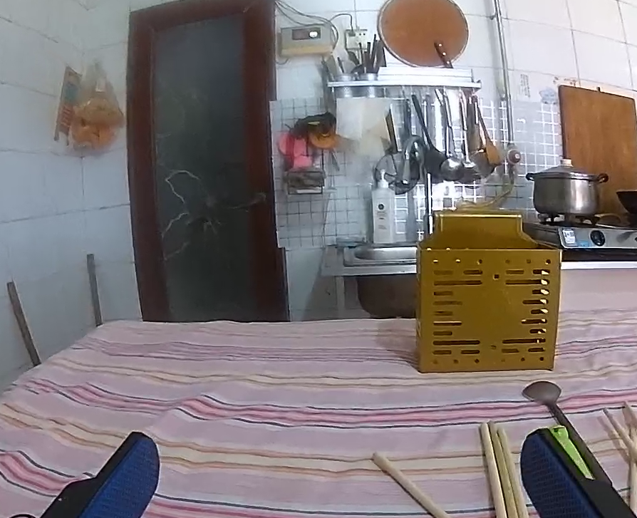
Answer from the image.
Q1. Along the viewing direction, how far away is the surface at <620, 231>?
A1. About 46.9in from the camera.

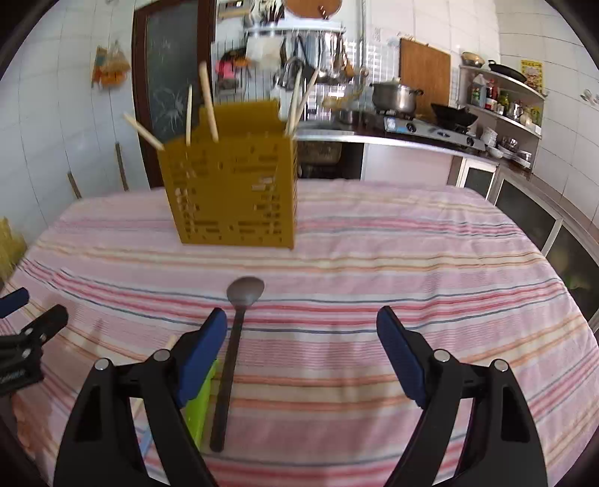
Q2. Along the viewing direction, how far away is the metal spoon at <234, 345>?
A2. About 6.5in from the camera.

